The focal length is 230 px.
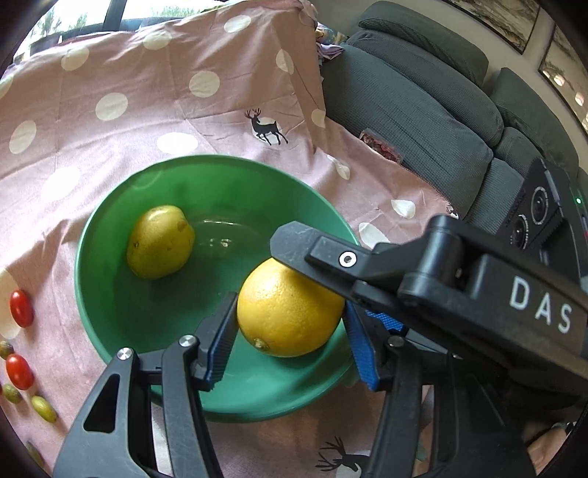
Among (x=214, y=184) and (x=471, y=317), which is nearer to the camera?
(x=471, y=317)

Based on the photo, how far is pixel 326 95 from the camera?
0.536 metres

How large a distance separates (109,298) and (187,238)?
0.078m

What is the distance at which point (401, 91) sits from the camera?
504 mm

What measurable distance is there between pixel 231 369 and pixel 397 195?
501 mm

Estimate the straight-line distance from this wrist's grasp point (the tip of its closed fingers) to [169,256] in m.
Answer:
0.097

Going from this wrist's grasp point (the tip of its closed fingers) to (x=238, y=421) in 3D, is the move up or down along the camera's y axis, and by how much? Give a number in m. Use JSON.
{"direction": "down", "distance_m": 0.042}

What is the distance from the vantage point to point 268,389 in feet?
0.430

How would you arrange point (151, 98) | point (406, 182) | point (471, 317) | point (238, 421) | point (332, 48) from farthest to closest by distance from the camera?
point (332, 48), point (406, 182), point (151, 98), point (238, 421), point (471, 317)

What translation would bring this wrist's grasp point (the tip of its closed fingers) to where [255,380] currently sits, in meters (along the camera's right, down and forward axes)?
(-0.029, 0.068, 0.011)

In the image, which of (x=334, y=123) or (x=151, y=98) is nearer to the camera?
(x=151, y=98)

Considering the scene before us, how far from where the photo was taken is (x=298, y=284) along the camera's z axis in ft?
0.301

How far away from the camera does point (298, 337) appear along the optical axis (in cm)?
8.7

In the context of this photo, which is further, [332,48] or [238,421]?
[332,48]

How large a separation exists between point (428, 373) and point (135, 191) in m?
0.207

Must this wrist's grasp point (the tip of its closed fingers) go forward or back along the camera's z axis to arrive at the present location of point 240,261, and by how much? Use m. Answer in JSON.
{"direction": "forward", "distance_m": 0.078}

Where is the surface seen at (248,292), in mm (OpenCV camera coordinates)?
(-20, 22, 95)

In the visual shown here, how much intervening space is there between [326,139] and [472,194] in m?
0.438

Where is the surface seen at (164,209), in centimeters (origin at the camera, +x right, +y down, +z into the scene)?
(-10.1, -2.4, 15.2)

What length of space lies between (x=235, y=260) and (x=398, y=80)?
0.705m

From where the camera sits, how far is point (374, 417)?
0.490ft

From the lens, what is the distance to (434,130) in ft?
1.564

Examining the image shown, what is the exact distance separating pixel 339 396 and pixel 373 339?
0.412ft

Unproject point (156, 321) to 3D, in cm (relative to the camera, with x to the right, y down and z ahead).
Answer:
(-10.5, 6.1, 13.9)

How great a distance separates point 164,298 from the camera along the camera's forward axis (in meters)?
0.155

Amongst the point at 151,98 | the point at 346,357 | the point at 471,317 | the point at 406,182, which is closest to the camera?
the point at 471,317

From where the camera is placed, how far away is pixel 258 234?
22.8 centimetres
